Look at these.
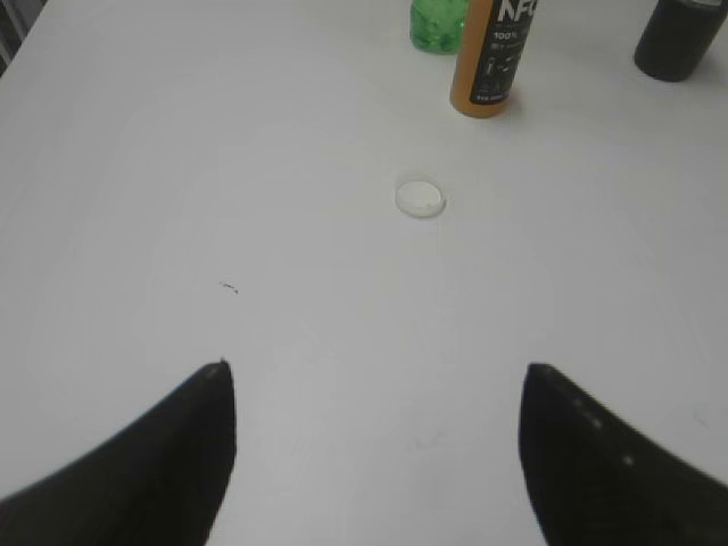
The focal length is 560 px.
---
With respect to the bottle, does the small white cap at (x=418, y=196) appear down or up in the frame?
down
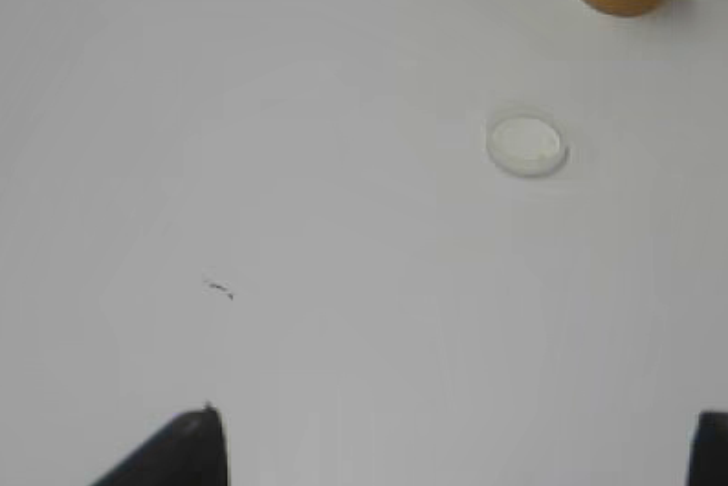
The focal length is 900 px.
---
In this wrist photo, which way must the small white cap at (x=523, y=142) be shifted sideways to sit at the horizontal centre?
left
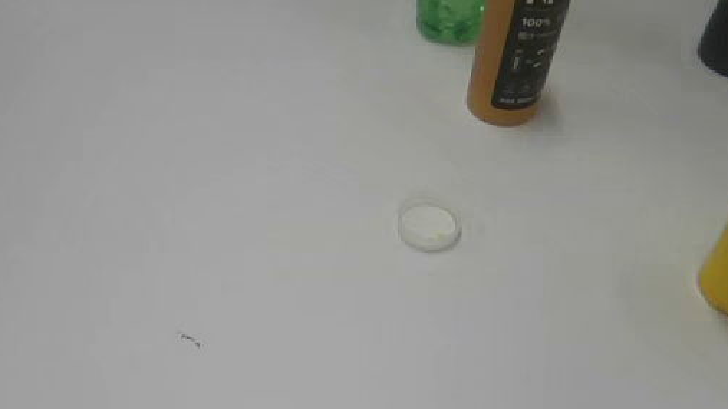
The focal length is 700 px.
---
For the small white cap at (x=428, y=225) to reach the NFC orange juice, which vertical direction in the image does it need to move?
up
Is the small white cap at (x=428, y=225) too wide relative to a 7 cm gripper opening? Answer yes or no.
no
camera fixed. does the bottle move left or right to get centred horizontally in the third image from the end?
left
